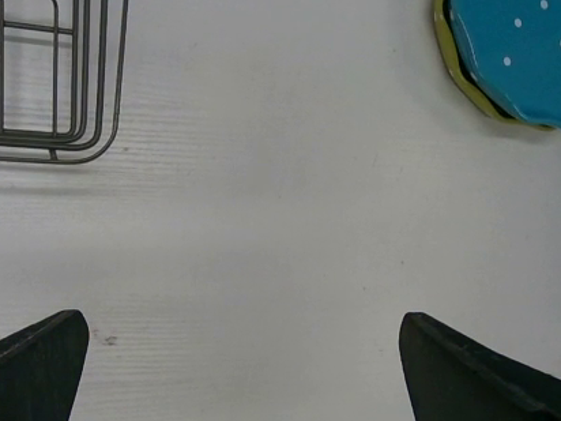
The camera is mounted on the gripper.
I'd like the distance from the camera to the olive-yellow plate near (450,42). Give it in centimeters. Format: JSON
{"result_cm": 41.8}
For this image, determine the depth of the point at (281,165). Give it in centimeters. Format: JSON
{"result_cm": 39.5}
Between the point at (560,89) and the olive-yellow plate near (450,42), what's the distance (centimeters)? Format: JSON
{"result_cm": 10.3}
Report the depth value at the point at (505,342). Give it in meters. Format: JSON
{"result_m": 0.468}
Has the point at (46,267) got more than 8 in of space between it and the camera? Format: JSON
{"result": true}
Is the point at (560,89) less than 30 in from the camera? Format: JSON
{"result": true}
